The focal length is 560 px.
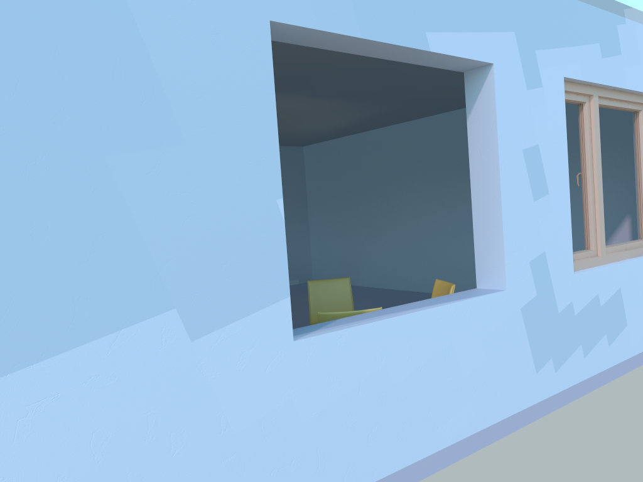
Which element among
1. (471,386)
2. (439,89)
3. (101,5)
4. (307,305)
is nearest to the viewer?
(101,5)

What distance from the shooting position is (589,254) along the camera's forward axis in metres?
3.90

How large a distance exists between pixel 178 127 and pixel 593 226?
10.4 feet

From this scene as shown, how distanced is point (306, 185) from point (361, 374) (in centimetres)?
799

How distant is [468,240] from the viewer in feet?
23.9

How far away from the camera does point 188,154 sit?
195cm

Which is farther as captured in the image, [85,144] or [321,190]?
[321,190]

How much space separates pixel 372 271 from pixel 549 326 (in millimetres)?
5554

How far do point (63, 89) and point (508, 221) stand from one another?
7.79 feet

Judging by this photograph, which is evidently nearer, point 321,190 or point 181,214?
point 181,214

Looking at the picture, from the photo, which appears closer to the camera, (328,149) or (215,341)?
(215,341)

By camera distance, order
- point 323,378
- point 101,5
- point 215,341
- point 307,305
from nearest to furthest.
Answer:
1. point 101,5
2. point 215,341
3. point 323,378
4. point 307,305

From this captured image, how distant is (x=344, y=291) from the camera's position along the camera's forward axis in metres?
4.43

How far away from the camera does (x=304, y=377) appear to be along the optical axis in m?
2.26

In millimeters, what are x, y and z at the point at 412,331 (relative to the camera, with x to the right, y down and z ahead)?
(436, 430, 2655)

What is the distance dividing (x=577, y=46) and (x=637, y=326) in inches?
82.9

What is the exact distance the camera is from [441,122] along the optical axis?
769 cm

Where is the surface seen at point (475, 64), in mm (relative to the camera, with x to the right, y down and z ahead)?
(853, -974, 3081)

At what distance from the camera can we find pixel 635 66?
421cm

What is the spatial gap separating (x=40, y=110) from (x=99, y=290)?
571mm

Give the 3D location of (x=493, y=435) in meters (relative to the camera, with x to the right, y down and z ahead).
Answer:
(0.94, 1.06, 3.05)

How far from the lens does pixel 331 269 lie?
32.3 feet

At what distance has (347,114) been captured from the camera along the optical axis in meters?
7.26
